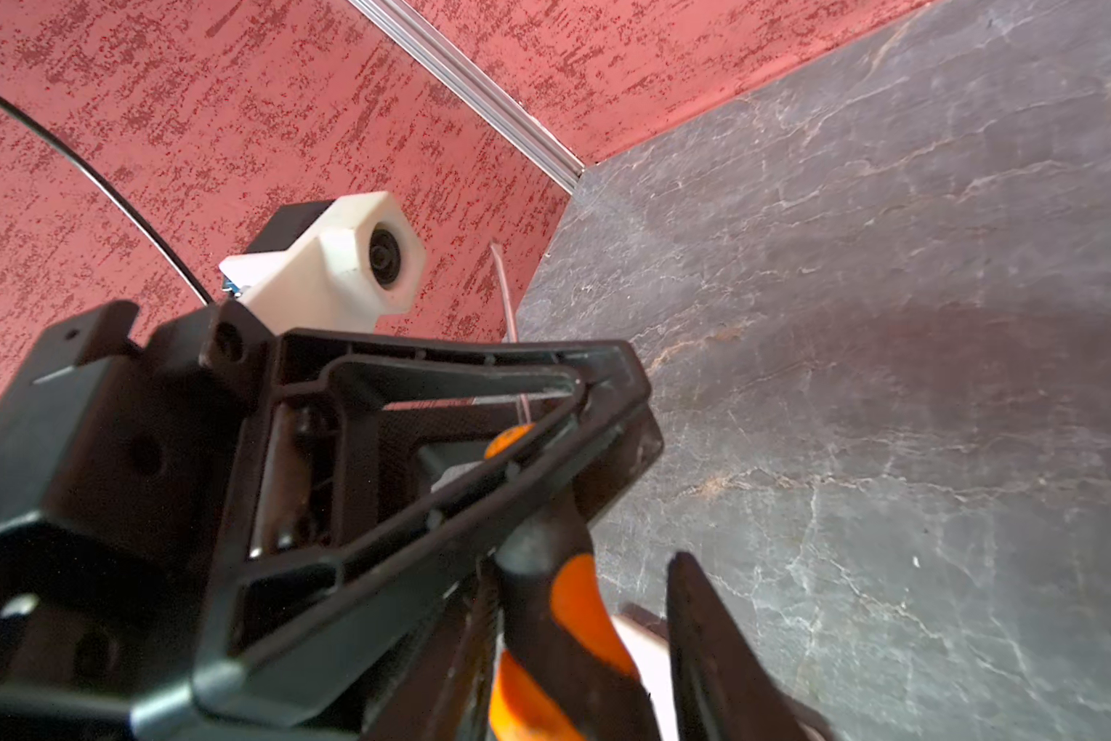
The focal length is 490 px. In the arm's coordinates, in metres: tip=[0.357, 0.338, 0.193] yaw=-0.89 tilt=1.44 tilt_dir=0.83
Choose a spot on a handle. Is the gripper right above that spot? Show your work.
Handle: pixel (564, 601)
Where the gripper would land: (570, 581)
Error right in the image ≈ 0.008 m
Error up in the image ≈ -0.008 m
Image right, in the arm's axes = (cos(yaw), sin(yaw)) = (cos(-0.89), sin(-0.89)) = (0.629, -0.777)
Image up, in the arm's axes = (-sin(yaw), cos(yaw)) = (0.777, 0.629)
Move = error right × image right + error up × image up = 0.008 × (0.629, -0.777) + (-0.008) × (0.777, 0.629) = (-0.001, -0.011) m
Goal = tip + move = (0.357, 0.338) + (-0.001, -0.011) = (0.356, 0.327) m
Distance to move = √((-0.001)² + (-0.011)²) = 0.011 m
Lined up (within 0.02 m)? 0.011 < 0.02, so yes
